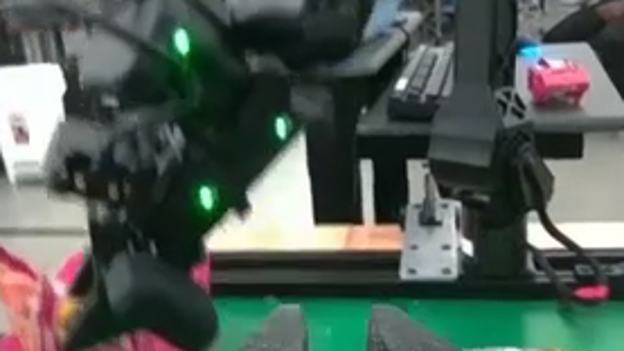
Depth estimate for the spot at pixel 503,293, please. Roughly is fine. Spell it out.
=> Six hundred forty-three millimetres
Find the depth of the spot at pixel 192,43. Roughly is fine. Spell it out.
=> Three hundred seventy-three millimetres
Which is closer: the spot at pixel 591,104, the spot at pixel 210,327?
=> The spot at pixel 210,327
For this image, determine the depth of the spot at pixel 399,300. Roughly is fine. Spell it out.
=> Six hundred fifty-four millimetres
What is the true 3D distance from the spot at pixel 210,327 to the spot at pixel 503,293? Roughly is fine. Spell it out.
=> Three hundred forty millimetres
